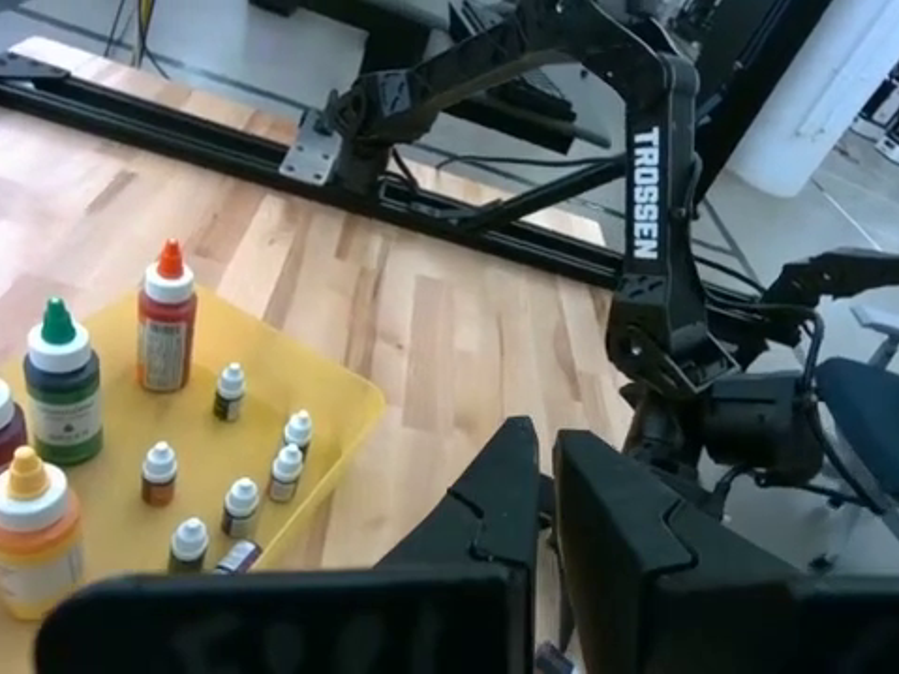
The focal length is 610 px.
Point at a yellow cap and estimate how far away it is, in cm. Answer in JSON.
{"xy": [27, 474], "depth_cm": 25.4}
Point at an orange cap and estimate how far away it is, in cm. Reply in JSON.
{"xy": [173, 254], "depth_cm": 37.8}
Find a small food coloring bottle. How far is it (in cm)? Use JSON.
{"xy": [34, 515], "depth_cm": 25.6}
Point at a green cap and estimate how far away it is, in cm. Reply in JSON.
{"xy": [55, 323], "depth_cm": 31.2}
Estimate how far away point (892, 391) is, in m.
1.862
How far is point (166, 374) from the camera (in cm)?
42.2
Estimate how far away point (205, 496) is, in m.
0.390
